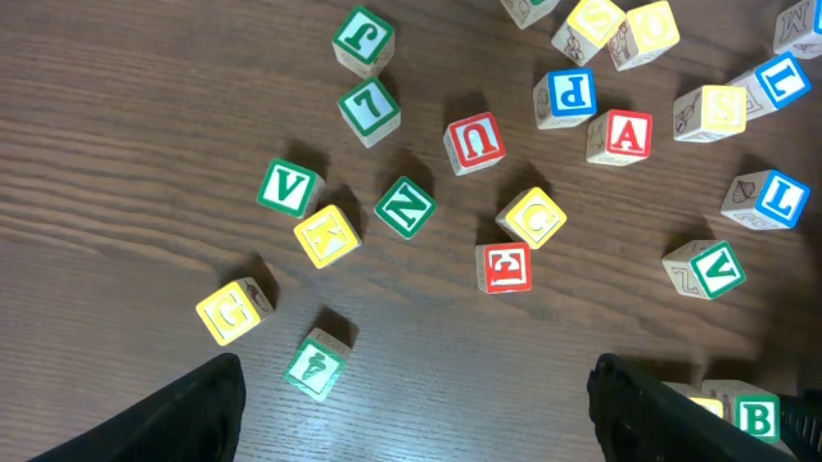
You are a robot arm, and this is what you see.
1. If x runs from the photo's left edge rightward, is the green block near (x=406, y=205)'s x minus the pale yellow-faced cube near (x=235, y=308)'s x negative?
no
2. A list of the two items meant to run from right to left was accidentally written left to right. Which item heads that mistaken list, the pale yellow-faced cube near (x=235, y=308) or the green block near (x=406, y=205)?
the pale yellow-faced cube
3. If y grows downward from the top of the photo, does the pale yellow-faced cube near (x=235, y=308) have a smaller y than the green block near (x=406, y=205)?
no
